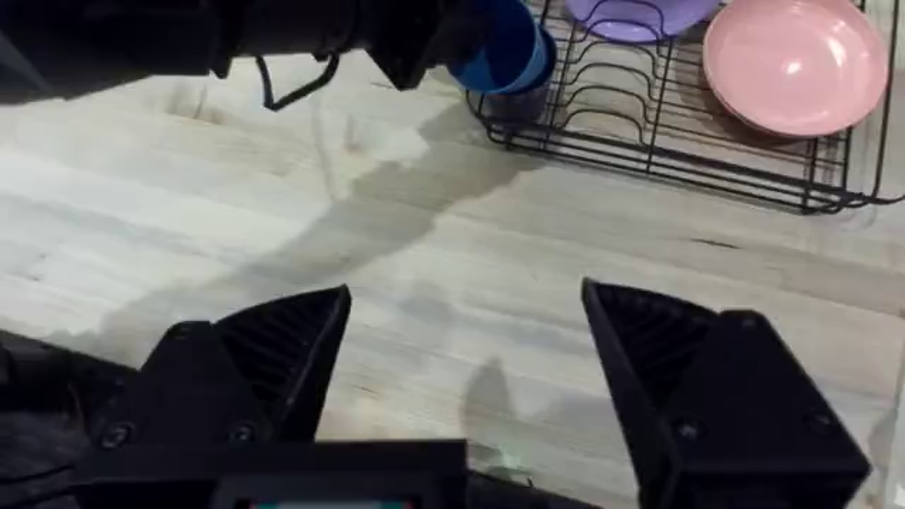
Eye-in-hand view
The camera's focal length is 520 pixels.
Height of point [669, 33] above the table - 2.5 cm
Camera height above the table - 53.9 cm
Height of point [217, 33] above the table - 33.2 cm
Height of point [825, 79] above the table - 2.6 cm
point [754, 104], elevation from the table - 2.6 cm
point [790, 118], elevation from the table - 2.7 cm
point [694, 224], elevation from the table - 0.0 cm
